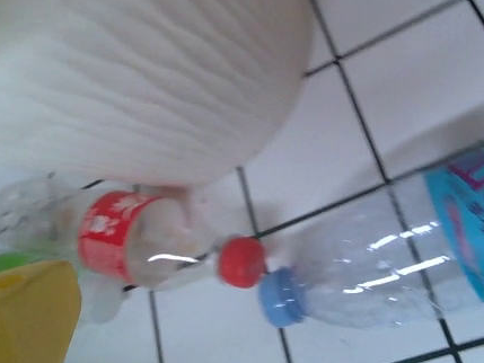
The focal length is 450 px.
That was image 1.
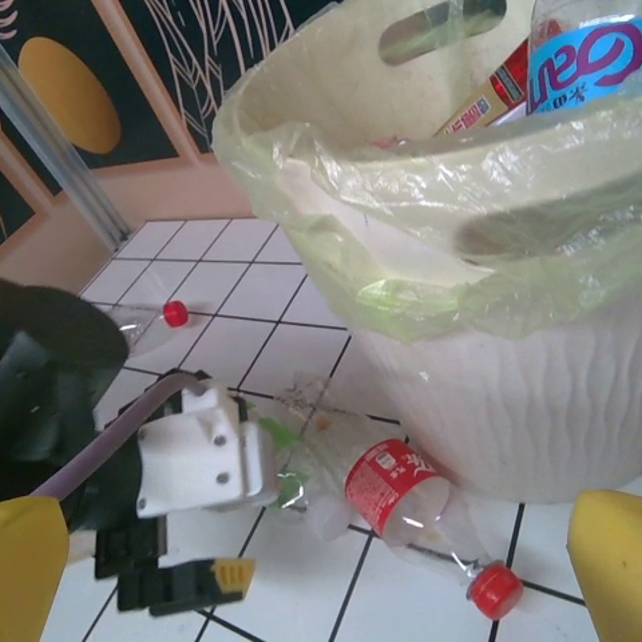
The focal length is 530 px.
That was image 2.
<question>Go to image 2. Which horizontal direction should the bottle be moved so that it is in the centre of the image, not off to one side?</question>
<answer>left</answer>
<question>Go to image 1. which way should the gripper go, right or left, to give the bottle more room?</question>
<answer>left</answer>
